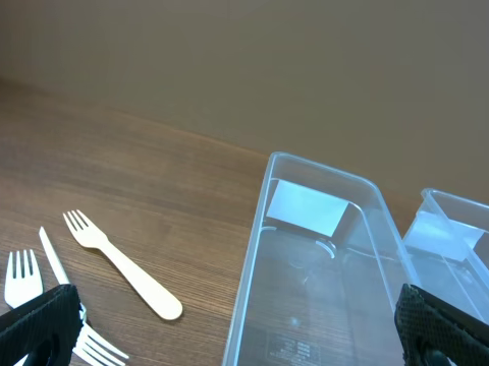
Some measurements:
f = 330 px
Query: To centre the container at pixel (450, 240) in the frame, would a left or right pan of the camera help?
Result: right
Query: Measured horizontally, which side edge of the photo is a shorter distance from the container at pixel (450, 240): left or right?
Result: right
